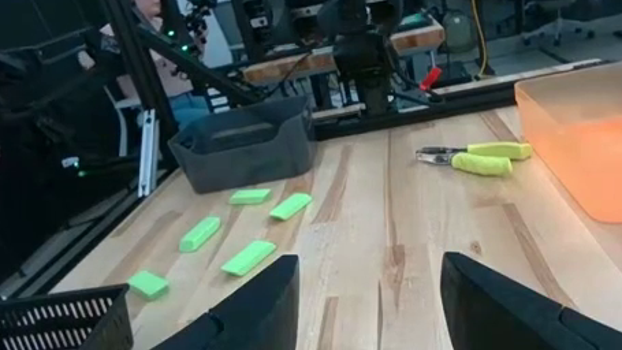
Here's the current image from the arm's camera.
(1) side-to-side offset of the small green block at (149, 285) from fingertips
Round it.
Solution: Left by 19 cm
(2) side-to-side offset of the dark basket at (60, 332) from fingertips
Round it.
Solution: Left by 24 cm
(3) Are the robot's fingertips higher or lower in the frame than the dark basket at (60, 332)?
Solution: Higher
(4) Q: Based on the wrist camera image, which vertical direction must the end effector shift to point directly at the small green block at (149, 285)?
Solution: Down
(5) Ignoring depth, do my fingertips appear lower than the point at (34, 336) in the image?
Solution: No
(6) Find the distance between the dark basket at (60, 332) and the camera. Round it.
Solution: 37 cm
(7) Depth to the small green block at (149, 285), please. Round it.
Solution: 43 cm
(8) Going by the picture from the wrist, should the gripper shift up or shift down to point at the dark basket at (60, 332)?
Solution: Down
